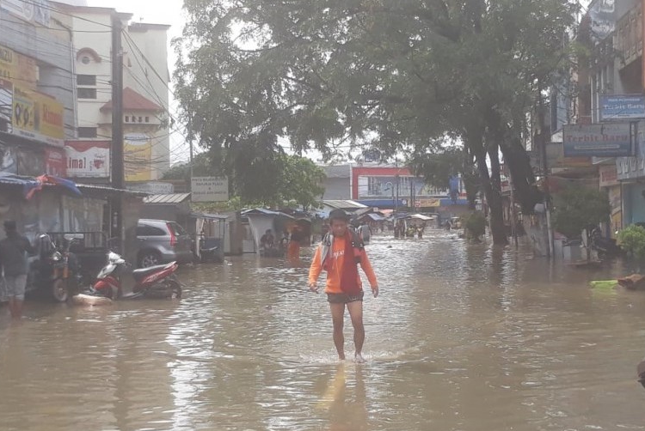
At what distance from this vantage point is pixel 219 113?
996 inches

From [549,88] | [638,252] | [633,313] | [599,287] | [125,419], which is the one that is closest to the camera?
[125,419]

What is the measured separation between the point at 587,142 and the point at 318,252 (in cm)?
1543

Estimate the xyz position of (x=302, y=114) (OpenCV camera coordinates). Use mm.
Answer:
(-649, -3245, 26011)

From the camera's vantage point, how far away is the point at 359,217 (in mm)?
60559

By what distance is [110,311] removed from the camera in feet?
45.7

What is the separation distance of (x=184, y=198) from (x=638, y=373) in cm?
2681

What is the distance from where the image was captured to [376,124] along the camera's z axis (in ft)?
83.7

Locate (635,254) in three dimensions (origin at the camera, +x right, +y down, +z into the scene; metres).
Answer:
(7.87, 0.99, 20.38)

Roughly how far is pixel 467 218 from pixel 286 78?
2427 cm

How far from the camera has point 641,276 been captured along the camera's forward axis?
15349mm

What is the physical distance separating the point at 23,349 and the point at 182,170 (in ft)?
151

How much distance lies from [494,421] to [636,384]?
185 cm

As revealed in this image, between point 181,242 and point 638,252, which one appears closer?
point 638,252

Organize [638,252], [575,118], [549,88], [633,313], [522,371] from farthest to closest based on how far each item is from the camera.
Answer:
[575,118] > [549,88] > [638,252] > [633,313] > [522,371]

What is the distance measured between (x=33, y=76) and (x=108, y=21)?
32190 mm

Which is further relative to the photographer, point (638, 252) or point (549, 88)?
point (549, 88)

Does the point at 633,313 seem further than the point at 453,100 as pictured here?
No

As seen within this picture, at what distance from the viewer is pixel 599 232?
83.6ft

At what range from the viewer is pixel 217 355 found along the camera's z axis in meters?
9.25

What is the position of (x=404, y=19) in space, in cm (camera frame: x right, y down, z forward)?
(211, -505, 2083)

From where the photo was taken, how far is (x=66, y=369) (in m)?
8.39

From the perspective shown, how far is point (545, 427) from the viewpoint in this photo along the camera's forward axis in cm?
580
